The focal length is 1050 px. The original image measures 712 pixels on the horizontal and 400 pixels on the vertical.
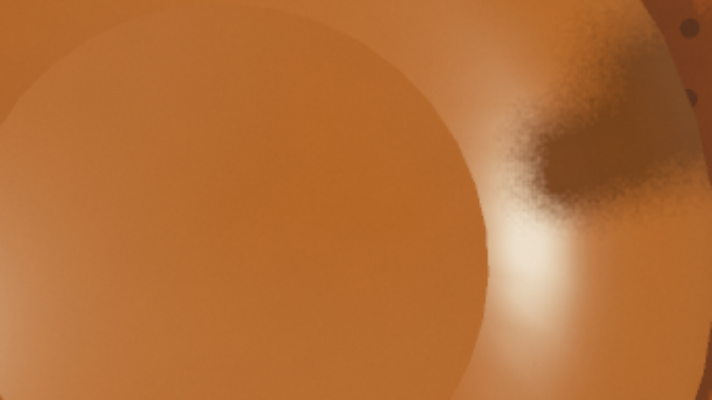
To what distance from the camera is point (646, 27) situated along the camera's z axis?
7.15 inches

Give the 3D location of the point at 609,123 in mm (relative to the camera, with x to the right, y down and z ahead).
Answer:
(44, -13, 186)

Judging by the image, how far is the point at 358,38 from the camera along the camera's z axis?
7.58 inches

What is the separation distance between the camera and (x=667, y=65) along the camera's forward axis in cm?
18.2

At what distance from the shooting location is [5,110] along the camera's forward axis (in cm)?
19.1

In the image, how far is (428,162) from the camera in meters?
0.196

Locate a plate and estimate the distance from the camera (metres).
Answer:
(218,226), 0.195 metres

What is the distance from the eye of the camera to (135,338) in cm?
19.7

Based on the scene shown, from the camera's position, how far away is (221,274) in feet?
0.644

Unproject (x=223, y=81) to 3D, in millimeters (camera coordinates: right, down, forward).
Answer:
(-24, -22, 193)

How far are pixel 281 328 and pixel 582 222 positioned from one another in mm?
59

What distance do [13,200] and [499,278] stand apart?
9.2cm

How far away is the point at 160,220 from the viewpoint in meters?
0.195
